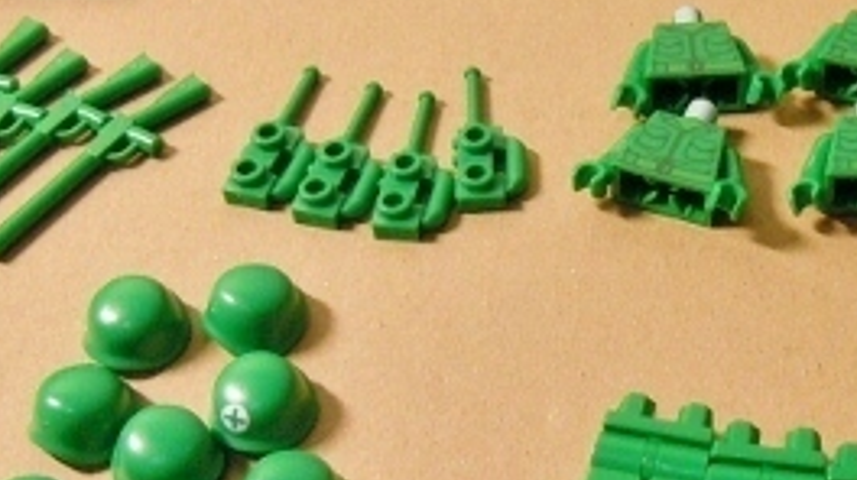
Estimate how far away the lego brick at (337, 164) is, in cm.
27.4
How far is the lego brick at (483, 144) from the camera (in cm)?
27.5
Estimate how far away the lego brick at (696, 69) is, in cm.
28.5
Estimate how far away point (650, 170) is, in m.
0.266
